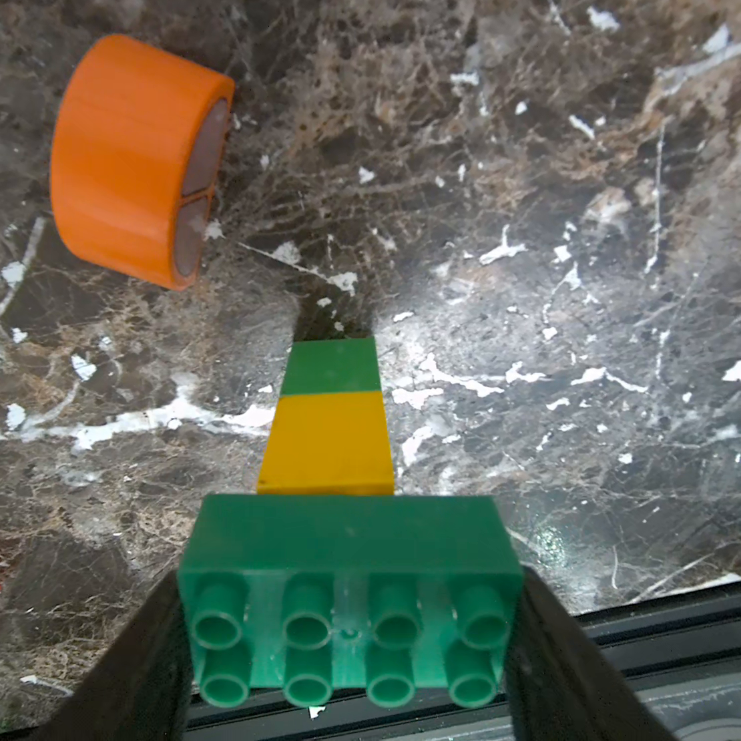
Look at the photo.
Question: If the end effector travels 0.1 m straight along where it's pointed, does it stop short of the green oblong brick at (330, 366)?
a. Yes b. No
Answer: b

